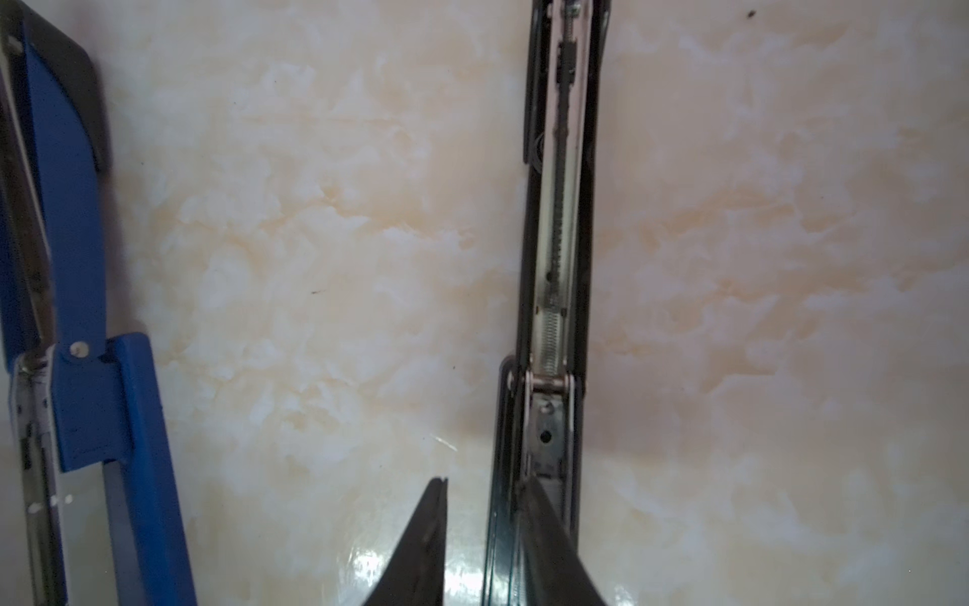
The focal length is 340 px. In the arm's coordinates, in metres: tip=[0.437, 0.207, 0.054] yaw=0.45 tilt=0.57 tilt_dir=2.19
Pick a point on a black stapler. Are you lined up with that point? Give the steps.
Black stapler: pixel (558, 209)
Going straight down, the gripper lands at: (489, 449)
Gap right in the image ≈ 0.026 m
Gap up in the image ≈ 0.081 m
Image right, in the arm's axes = (cos(yaw), sin(yaw)) = (cos(0.45), sin(0.45)) = (0.900, 0.435)
Image up, in the arm's axes = (-sin(yaw), cos(yaw)) = (-0.435, 0.900)
Move = gap right × image right + gap up × image up = 0.026 × (0.900, 0.435) + 0.081 × (-0.435, 0.900) = (-0.012, 0.084) m
Target = tip + move = (0.437, 0.207) + (-0.012, 0.084) = (0.425, 0.291) m
Length of the move = √((-0.012)² + 0.084²) = 0.085 m
Lined up (within 0.02 m)? 0.085 ≥ 0.02, so no
